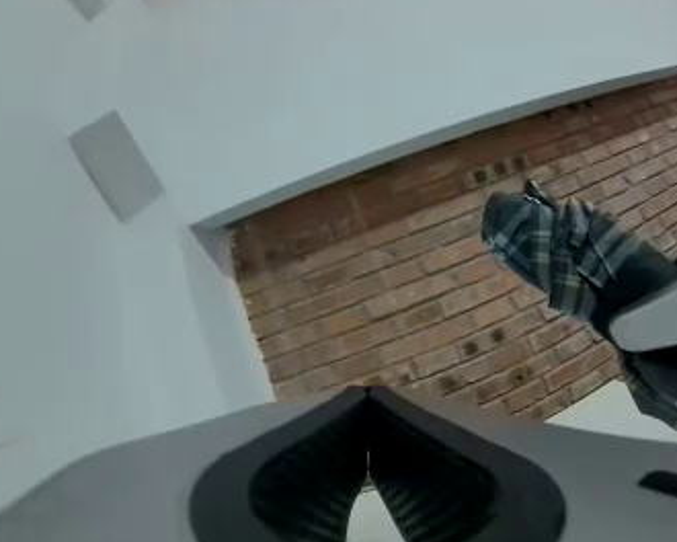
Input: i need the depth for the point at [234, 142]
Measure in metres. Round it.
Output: 0.71
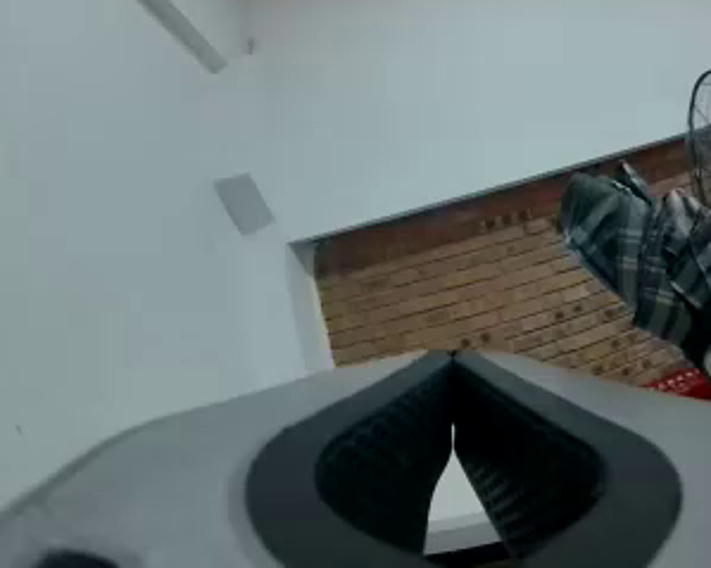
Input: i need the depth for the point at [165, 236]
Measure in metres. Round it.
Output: 1.00
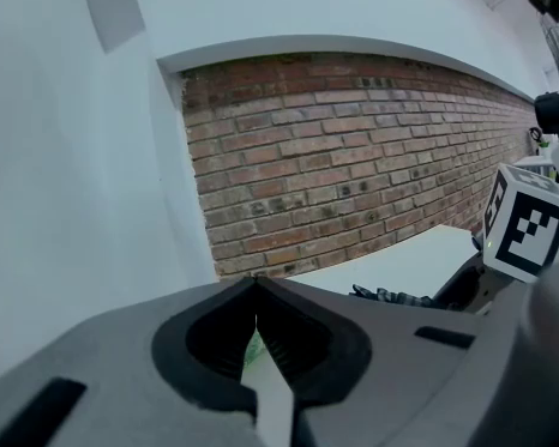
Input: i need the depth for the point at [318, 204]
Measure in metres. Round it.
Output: 0.64
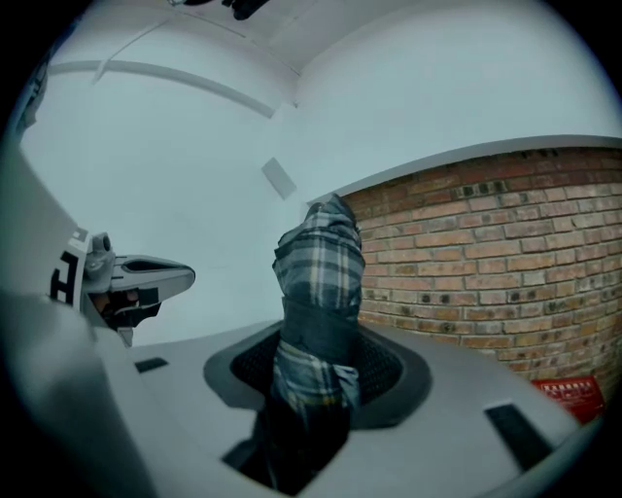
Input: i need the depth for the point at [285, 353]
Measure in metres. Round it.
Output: 0.08
